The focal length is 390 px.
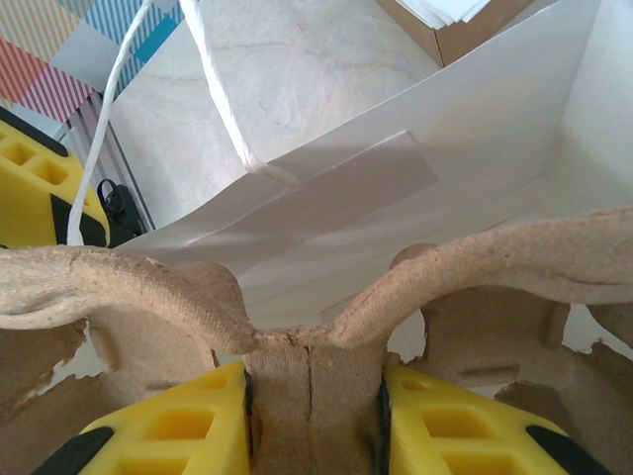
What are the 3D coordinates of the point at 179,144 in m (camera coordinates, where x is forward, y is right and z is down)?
(0.525, -0.179, -0.127)

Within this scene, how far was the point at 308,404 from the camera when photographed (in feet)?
0.24

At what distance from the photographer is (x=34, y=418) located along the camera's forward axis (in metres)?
0.11

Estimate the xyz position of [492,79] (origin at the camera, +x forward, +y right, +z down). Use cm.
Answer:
(18.3, 8.6, -7.6)

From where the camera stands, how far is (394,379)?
3.13 inches

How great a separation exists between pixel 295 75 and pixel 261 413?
0.44 m

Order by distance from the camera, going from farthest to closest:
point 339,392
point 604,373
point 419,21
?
1. point 419,21
2. point 604,373
3. point 339,392

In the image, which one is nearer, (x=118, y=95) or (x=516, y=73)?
(x=516, y=73)

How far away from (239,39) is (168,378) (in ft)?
1.67

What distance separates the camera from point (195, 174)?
500mm

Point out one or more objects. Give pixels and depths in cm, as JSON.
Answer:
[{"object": "brown cup carrier", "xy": [312, 386], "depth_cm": 7.2}]

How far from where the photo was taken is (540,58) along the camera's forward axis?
18.2 centimetres

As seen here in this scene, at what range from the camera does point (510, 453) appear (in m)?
0.06

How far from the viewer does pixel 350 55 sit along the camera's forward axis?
42.4 centimetres

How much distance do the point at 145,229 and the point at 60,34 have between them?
1.058 ft

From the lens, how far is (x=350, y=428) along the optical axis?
73mm

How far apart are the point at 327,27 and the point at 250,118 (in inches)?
5.41

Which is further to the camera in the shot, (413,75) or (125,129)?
(125,129)
